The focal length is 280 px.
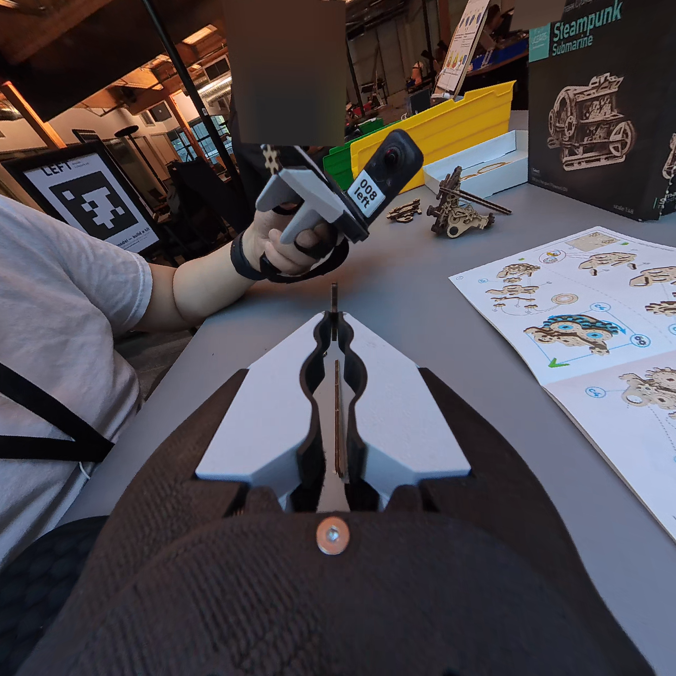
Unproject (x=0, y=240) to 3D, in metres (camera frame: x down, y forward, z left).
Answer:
(-0.090, 0.261, 0.311)

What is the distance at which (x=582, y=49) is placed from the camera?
9.90 inches

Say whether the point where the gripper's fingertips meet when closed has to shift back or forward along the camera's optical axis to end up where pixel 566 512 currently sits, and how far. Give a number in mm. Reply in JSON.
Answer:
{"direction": "back", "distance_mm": 30}

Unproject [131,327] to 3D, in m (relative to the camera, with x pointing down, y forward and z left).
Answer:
(-0.014, 0.395, 0.288)

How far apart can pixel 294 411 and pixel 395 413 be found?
0.028 meters

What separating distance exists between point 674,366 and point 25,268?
496mm

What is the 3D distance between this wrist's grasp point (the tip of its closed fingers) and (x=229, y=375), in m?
0.191

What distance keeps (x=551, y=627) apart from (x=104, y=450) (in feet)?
1.138

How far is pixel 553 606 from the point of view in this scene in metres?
0.042

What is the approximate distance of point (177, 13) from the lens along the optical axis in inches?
147.16

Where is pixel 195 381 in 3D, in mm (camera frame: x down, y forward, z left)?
(48, 314, 157)

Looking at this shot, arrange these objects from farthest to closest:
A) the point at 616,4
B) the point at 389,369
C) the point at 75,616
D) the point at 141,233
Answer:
the point at 141,233, the point at 616,4, the point at 389,369, the point at 75,616

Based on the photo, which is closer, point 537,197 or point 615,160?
point 615,160

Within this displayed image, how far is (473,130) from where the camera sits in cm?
51.3

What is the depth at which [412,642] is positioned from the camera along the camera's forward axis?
39 mm

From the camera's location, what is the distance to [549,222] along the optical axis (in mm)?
302

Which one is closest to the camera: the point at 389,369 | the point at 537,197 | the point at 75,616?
the point at 75,616

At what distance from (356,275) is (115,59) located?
6132 millimetres

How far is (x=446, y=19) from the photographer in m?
4.679

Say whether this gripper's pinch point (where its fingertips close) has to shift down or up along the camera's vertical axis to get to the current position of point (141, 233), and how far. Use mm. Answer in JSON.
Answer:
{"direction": "up", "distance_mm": 320}

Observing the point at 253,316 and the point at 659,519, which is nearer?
the point at 659,519

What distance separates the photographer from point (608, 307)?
0.609 ft

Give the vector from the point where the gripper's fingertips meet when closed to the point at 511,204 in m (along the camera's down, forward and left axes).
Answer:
(-0.159, 0.213, -0.225)

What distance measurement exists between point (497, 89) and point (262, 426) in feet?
2.323

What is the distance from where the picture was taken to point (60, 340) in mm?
273

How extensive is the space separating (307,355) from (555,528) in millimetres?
77

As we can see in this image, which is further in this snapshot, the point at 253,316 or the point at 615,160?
the point at 253,316
